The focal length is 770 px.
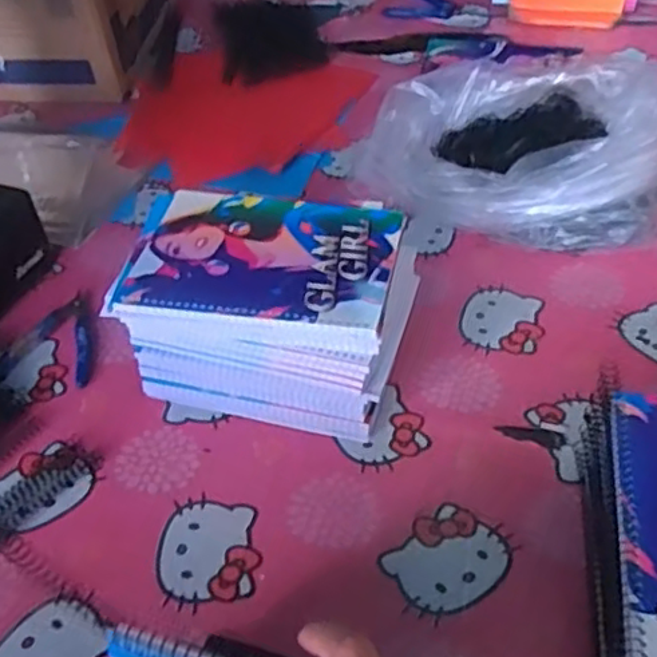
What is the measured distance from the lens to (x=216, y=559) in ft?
1.820

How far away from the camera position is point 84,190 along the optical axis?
90.1cm

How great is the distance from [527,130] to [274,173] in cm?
28.4

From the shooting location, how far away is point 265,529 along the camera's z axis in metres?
0.571

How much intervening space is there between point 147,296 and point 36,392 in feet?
0.583

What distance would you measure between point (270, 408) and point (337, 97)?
1.791 ft

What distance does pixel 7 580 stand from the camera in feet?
1.811

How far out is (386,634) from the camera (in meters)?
0.511

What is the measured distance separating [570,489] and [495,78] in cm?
51.0

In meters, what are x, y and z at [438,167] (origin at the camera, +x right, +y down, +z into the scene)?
(0.109, -0.160, 0.774)

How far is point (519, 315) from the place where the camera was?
718 millimetres

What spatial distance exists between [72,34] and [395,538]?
76.7 cm

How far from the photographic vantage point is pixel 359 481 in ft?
1.955

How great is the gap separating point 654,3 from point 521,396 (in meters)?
0.838

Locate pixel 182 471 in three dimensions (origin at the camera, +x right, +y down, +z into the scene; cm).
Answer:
(-11.7, 11.5, 61.1)

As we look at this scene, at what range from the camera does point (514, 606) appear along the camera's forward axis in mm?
519

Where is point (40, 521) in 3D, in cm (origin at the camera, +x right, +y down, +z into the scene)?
(-22.2, 14.9, 58.7)

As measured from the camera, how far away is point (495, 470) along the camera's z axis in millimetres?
596
